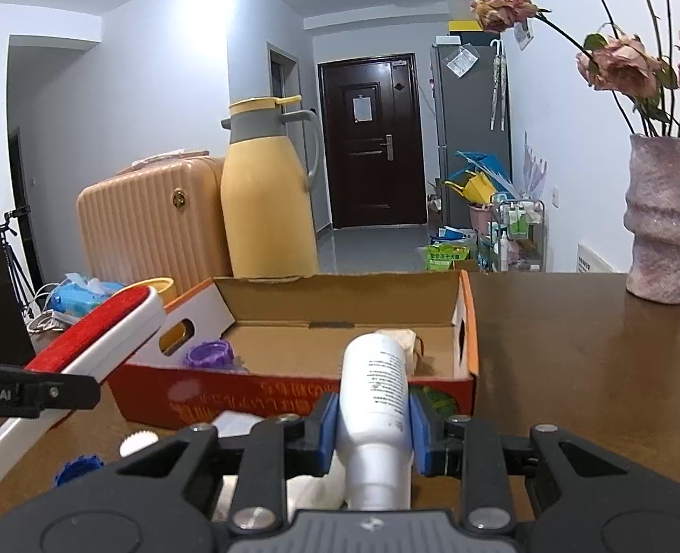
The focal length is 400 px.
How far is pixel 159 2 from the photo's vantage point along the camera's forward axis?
2.464 m

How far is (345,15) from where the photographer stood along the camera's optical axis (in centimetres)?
394.2

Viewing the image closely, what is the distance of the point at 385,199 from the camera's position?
467.8 centimetres

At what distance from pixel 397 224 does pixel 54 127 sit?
4054mm

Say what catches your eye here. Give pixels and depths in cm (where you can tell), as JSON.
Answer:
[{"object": "box", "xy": [292, 391], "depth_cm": 26.4}, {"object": "white bottle", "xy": [374, 387], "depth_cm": 12.9}, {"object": "white cap", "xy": [138, 443]}]

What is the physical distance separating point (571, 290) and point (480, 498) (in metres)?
0.564

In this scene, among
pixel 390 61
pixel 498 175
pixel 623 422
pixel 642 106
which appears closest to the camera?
pixel 623 422

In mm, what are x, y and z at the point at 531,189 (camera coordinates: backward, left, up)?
(-2107, -1104, 525)

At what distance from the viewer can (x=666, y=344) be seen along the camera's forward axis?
1.113ft

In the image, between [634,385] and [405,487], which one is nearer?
[405,487]

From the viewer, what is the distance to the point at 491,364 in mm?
368

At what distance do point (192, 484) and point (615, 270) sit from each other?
1310mm

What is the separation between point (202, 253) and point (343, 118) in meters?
4.363

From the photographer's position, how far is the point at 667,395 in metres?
0.261

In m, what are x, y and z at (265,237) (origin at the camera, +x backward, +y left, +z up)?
(-0.577, 0.108, 0.057)

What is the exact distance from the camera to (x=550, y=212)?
1770 millimetres

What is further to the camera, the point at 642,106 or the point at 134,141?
the point at 134,141

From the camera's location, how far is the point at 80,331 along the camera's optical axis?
0.212 metres
